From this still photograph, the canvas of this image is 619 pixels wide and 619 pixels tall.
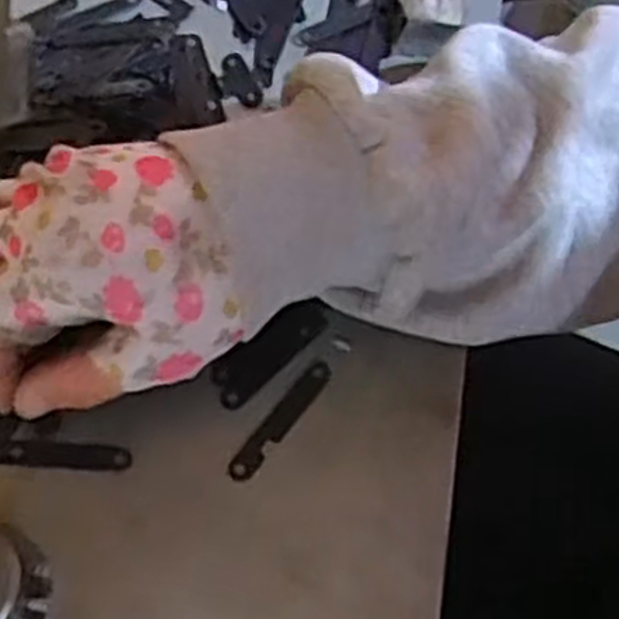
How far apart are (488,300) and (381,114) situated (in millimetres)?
79

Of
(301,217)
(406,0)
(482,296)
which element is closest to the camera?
(301,217)

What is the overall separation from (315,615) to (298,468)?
0.159 ft

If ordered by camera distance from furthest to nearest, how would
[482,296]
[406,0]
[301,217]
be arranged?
1. [406,0]
2. [482,296]
3. [301,217]

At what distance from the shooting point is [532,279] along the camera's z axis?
1.164ft

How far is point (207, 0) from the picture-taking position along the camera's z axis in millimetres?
451

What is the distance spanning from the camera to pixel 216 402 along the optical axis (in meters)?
0.37

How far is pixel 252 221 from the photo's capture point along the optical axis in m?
0.31

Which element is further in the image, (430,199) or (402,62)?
(402,62)

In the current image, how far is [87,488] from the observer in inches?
13.94

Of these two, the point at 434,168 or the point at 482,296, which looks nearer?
the point at 434,168

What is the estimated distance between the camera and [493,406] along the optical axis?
0.52 meters

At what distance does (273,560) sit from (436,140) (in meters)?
0.15

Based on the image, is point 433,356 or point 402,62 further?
point 402,62

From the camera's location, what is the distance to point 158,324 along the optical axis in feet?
1.03

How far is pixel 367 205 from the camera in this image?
31.3cm

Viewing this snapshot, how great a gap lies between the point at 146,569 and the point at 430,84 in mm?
188

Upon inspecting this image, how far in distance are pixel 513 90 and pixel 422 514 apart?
0.15 metres

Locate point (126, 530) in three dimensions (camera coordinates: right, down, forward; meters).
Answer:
(-0.062, 0.073, 0.346)

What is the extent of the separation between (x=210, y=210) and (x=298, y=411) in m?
0.09

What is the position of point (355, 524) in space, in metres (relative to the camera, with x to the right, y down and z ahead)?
(0.015, 0.071, 0.342)

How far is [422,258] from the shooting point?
0.32m

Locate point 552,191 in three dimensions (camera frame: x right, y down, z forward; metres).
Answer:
(0.080, -0.039, 0.331)
